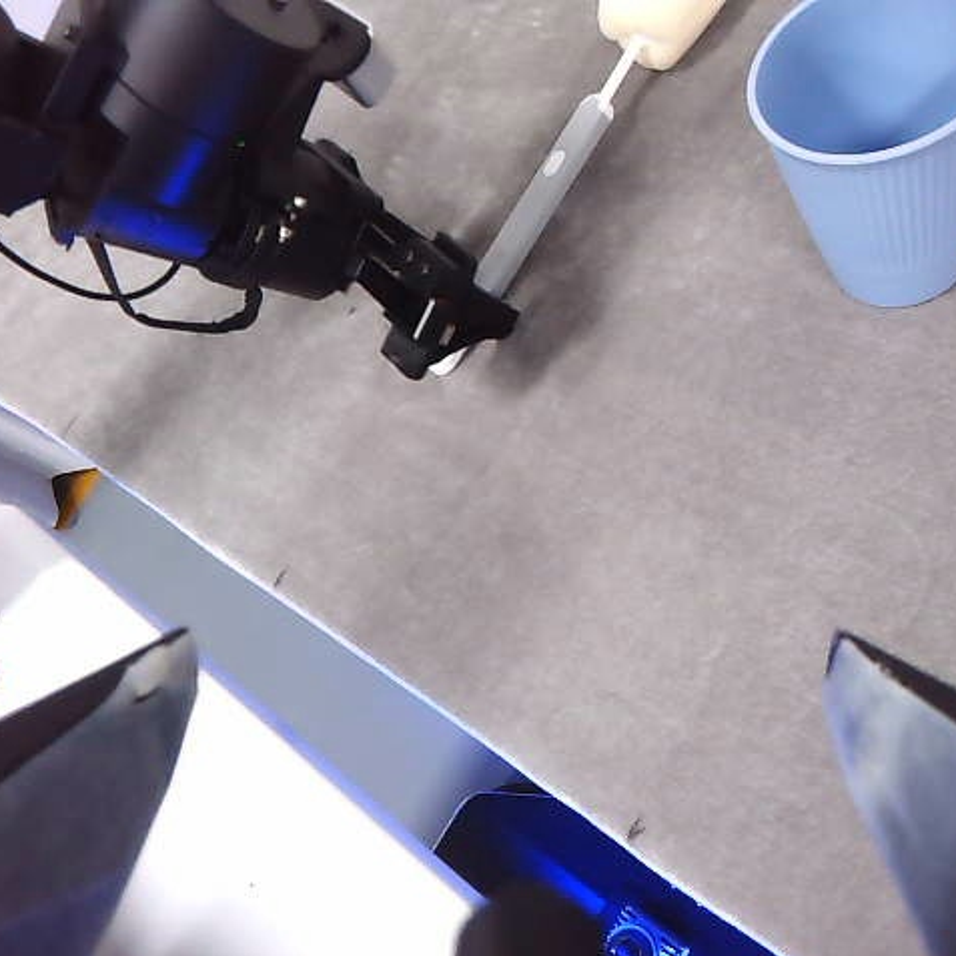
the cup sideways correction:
Right 13.6 centimeters.
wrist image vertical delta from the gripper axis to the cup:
Up 8.2 centimeters.
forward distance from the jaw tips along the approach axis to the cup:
25.6 centimeters.
